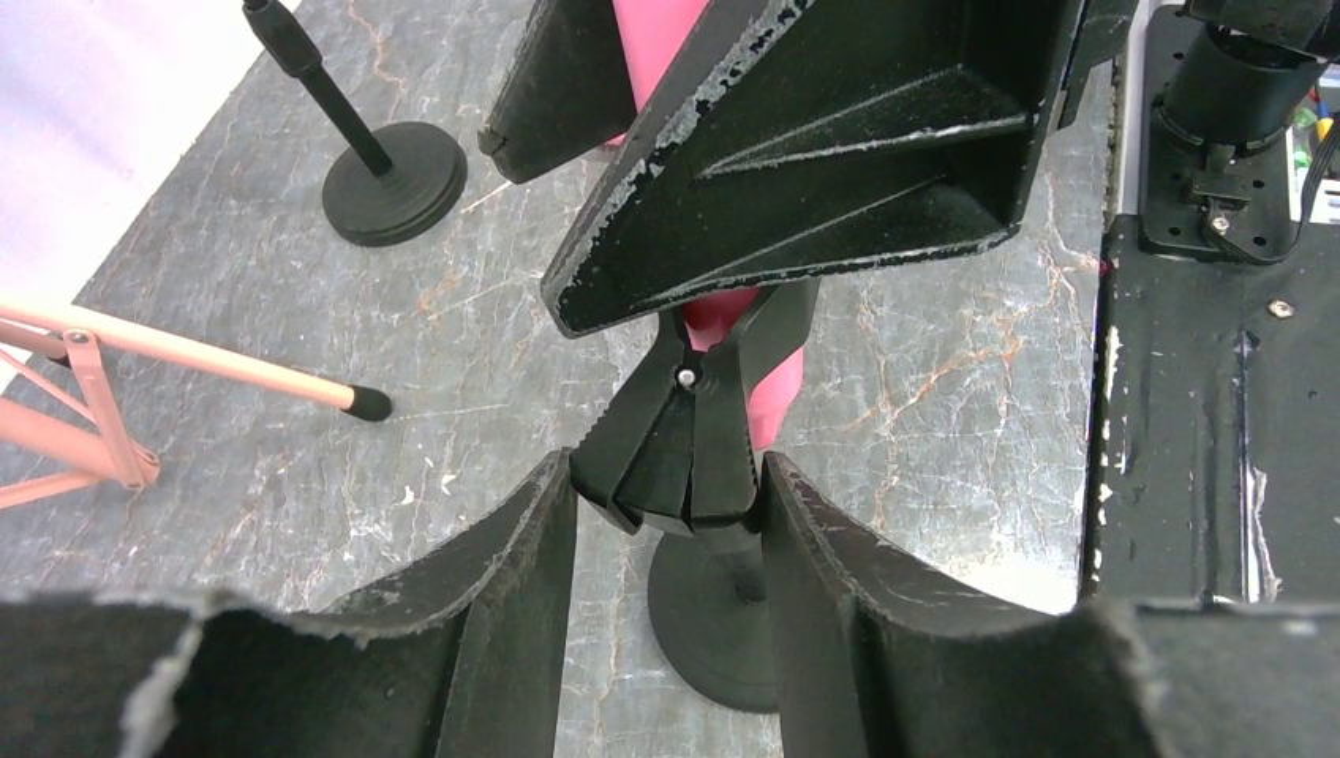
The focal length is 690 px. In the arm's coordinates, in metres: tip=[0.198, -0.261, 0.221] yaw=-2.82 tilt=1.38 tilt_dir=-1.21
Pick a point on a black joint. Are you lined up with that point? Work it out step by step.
Black joint: pixel (370, 406)
Where the gripper would land, going straight down: (765, 619)
Error right in the image ≈ -0.224 m
Error up in the image ≈ 0.127 m
Image right, in the arm's axes = (cos(yaw), sin(yaw)) = (cos(-2.82), sin(-2.82)) = (-0.949, -0.316)
Image up, in the arm's axes = (-sin(yaw), cos(yaw)) = (0.316, -0.949)
Move = error right × image right + error up × image up = -0.224 × (-0.949, -0.316) + 0.127 × (0.316, -0.949) = (0.253, -0.050) m
New position = tip + move = (0.198, -0.261) + (0.253, -0.050) = (0.451, -0.311) m
Distance to move = √(0.253² + (-0.050)²) = 0.258 m
Lined up (within 0.02 m)? 0.258 ≥ 0.02, so no
